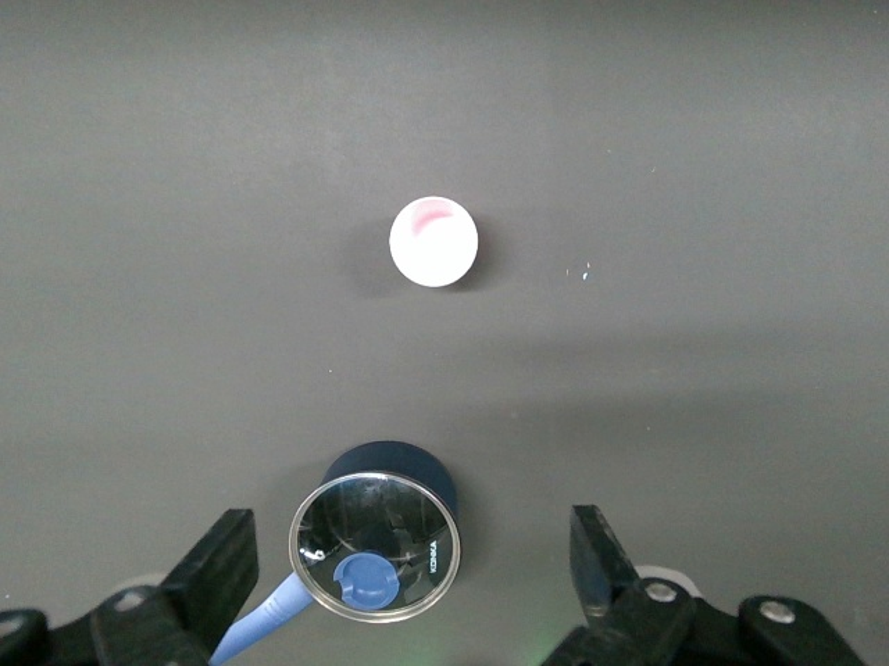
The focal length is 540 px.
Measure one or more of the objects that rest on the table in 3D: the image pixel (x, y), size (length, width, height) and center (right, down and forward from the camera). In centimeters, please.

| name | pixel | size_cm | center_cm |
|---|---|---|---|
| blue travel mug | [378, 541] | [16.6, 15.2, 12.9] | [-6.7, 20.3, 54.9] |

